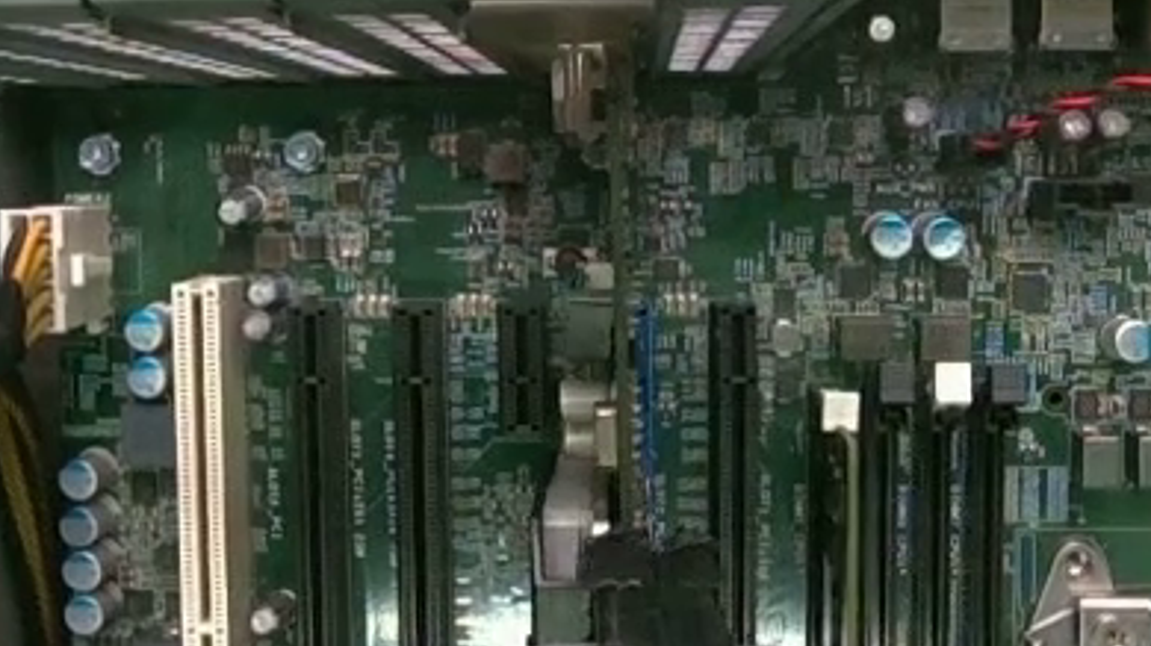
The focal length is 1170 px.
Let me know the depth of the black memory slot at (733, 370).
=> About 221 millimetres
